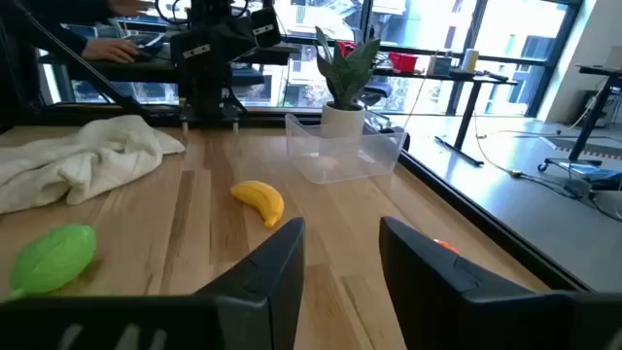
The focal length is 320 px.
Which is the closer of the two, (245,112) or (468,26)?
(245,112)

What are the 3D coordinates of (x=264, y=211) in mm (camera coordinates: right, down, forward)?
(-66, 46, 406)

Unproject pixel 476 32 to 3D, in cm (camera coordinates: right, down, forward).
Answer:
(189.2, -168.3, 369.2)

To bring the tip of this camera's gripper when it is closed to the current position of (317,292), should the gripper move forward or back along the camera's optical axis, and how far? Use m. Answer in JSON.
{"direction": "forward", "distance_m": 0.203}

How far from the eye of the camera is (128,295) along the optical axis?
287mm

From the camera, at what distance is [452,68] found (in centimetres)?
253.3

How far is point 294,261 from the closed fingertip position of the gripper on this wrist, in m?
0.032

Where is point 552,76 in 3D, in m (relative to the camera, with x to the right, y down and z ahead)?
(3.197, -1.339, 4.227)

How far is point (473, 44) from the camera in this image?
3.753 meters

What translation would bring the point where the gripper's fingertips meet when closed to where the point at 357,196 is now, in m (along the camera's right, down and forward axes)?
(0.053, 0.015, 0.384)

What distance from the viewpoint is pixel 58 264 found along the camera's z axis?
0.272m

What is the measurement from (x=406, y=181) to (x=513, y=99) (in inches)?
184.97

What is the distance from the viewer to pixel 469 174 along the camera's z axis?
2774 mm

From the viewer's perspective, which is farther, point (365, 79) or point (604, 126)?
point (604, 126)

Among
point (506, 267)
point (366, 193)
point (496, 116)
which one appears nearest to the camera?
point (506, 267)

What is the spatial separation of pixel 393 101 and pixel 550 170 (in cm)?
169.8

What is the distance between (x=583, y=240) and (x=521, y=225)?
0.367m

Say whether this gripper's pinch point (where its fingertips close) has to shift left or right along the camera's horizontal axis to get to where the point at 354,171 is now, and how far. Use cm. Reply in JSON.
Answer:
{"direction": "right", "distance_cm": 5.5}

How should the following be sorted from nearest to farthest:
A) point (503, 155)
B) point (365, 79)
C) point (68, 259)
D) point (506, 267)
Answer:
1. point (68, 259)
2. point (506, 267)
3. point (365, 79)
4. point (503, 155)

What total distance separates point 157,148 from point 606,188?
3475 mm

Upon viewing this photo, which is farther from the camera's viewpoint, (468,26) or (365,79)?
(468,26)

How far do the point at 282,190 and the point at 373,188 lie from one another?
15.3 centimetres

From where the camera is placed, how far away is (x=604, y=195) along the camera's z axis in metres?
2.661

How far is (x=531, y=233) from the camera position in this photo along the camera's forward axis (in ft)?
6.647

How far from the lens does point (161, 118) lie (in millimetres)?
678

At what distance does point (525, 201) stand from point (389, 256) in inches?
111.45

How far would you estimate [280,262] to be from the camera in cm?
7.2
